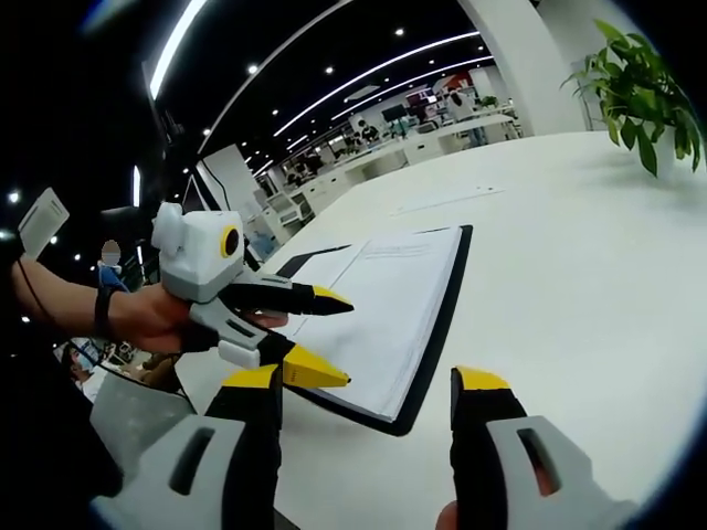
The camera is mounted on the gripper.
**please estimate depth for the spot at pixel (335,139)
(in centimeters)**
536.1 cm

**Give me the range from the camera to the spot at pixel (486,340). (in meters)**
0.182 m

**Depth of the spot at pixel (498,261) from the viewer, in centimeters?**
25.4 cm

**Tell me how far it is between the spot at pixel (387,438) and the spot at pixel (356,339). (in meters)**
0.119 m

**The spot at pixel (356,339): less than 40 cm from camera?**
Yes

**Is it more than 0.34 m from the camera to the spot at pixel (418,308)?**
No

